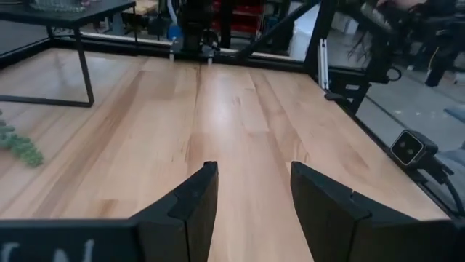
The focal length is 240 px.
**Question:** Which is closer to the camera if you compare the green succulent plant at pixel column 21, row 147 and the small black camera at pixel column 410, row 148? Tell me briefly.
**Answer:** The green succulent plant, I think.

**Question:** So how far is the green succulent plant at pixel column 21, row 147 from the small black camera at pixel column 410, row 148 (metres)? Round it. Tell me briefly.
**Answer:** Somewhere around 0.54 meters.

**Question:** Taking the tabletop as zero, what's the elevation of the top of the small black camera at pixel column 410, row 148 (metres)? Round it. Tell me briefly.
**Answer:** Its top is 0.05 meters up.

